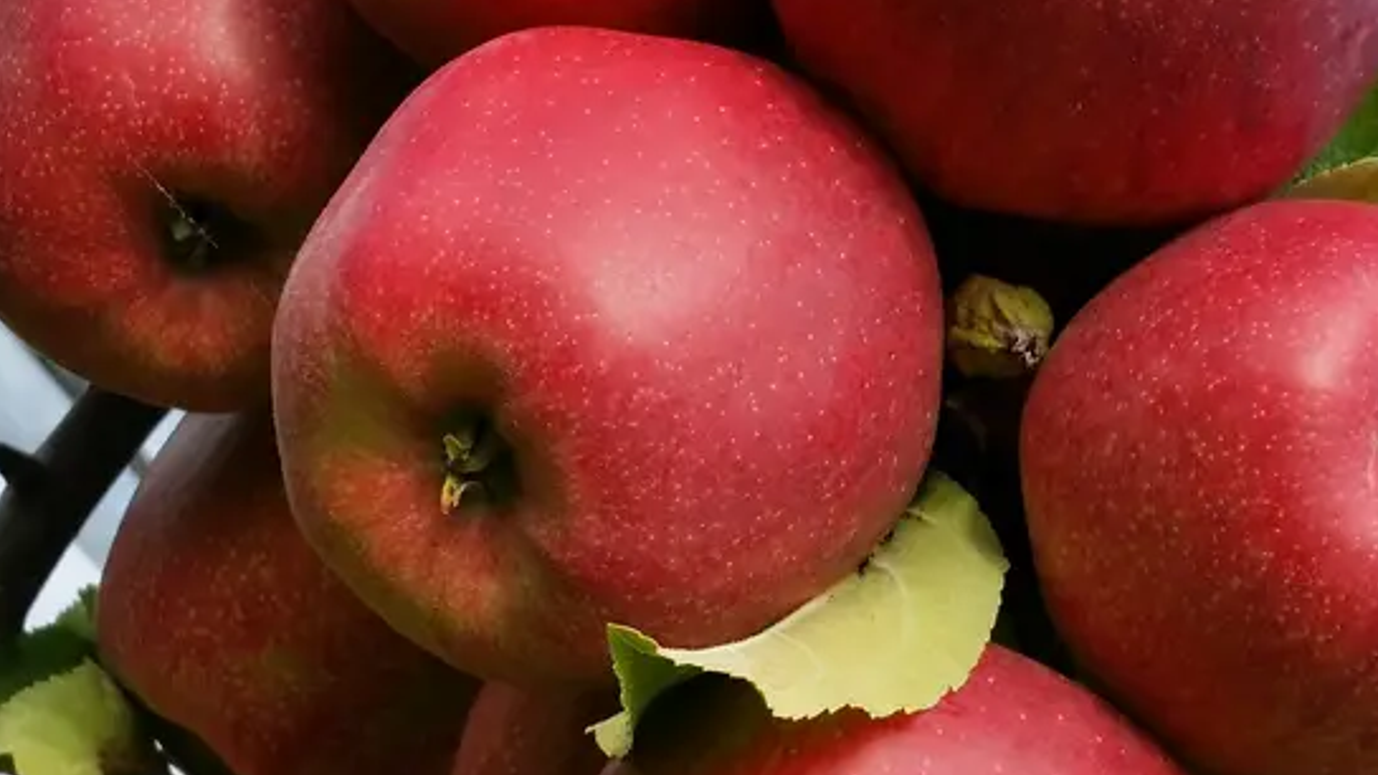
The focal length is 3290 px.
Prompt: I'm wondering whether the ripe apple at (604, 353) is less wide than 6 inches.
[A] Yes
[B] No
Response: [A] Yes

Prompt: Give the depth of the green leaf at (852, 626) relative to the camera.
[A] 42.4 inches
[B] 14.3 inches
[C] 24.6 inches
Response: [B] 14.3 inches

